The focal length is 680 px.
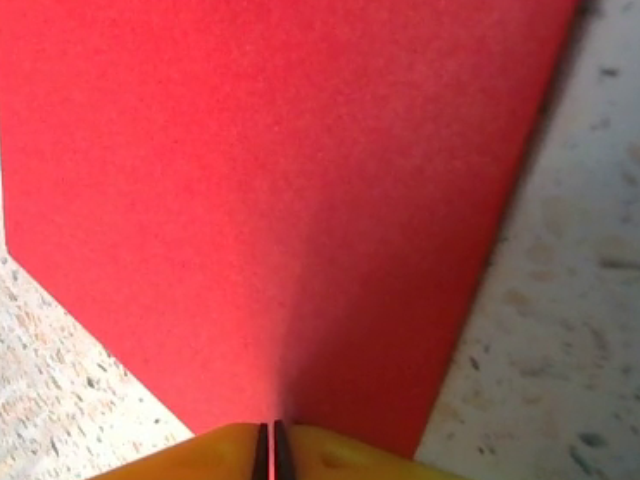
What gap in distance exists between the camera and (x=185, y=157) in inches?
3.44

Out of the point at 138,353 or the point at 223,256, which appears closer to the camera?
the point at 223,256

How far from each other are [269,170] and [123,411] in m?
0.08

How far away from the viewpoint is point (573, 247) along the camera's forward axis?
0.184 ft

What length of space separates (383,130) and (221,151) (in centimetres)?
2.6

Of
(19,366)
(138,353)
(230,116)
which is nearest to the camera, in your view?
(230,116)

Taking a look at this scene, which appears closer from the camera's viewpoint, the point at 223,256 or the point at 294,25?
the point at 294,25

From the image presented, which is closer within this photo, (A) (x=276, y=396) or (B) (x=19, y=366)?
(A) (x=276, y=396)

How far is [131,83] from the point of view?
0.09m

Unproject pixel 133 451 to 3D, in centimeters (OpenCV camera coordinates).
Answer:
(-3.8, 4.3, 13.8)

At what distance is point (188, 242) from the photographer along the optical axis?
9.4cm

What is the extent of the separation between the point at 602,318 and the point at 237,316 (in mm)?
50

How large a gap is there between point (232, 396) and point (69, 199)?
45 mm

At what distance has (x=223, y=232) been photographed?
8.8 centimetres

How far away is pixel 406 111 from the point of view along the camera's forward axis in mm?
61

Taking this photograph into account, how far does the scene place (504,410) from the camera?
6.7cm

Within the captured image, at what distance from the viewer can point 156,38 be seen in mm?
82

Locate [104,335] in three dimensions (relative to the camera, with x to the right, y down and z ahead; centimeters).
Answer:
(-4.1, 1.8, 12.7)

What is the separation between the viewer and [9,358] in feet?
0.58

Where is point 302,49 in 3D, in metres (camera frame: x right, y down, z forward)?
(-0.002, -0.019, 0.067)

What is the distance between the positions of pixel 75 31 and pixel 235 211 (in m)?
0.04

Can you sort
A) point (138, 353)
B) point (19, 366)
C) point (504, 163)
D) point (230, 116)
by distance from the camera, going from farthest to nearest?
1. point (19, 366)
2. point (138, 353)
3. point (230, 116)
4. point (504, 163)

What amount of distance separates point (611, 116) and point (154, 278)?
0.07m
